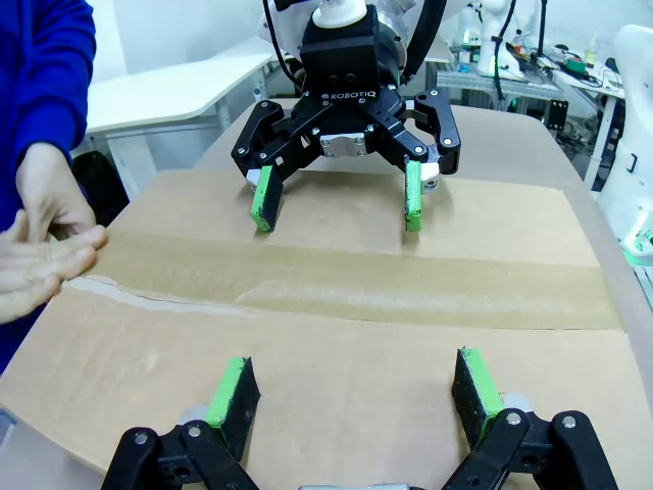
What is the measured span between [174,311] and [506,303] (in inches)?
6.79

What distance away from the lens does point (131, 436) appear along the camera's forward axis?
87mm

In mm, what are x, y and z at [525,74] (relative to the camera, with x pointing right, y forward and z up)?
(945, 1451, 840)

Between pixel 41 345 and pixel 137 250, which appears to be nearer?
pixel 41 345

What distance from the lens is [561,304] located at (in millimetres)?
160

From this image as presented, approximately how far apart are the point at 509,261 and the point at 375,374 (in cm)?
10.2

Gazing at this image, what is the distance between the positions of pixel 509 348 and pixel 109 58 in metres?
1.759

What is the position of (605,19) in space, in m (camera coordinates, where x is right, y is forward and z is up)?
(2.350, 2.025, 1.948)

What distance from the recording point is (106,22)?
3.777 ft

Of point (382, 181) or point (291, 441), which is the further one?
point (382, 181)

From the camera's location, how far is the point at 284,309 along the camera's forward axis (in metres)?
0.189

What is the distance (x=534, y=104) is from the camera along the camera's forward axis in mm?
1570

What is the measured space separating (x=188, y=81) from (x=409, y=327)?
3.499ft

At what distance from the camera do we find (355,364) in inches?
5.87

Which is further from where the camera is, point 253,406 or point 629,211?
point 629,211

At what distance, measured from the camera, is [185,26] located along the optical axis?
1.639 m

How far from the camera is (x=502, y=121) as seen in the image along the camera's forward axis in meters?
0.613

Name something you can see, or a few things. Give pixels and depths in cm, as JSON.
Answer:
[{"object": "strip", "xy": [357, 281], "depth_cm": 20.0}]
